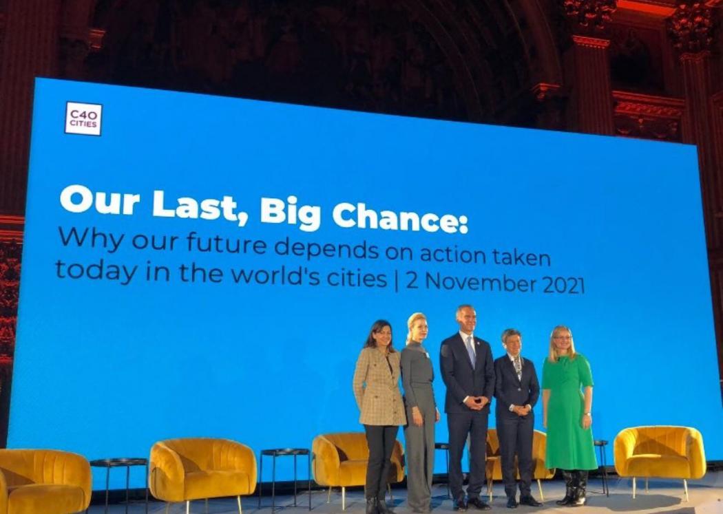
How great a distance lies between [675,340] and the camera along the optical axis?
803 cm

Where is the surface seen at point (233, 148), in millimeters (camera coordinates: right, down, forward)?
(-1162, -984, 6934)

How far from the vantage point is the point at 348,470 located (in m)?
5.89

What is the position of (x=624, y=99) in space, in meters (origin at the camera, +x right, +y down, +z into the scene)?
(4.12, -2.47, 12.00)

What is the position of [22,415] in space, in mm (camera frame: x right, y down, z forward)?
(-2673, 1248, 6043)

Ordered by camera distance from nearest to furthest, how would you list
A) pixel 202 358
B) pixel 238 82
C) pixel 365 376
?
1. pixel 365 376
2. pixel 202 358
3. pixel 238 82

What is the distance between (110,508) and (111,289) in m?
1.76

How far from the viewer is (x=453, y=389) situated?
5.72 m

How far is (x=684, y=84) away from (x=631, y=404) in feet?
22.4

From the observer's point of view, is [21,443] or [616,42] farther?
[616,42]

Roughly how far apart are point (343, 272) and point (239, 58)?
20.4 ft

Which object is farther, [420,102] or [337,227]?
[420,102]

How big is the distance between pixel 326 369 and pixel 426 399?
156 cm

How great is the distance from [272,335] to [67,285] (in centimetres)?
176

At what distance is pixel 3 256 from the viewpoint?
28.9 ft

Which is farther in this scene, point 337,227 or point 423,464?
point 337,227

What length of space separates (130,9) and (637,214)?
26.2 feet

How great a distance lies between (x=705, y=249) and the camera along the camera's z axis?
27.0ft

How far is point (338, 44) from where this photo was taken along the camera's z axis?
1267 cm

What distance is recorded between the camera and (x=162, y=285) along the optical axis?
21.5 feet

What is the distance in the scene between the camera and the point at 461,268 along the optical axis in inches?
289

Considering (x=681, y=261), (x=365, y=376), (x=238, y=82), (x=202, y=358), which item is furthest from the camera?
(x=238, y=82)

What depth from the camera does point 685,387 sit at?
7984mm
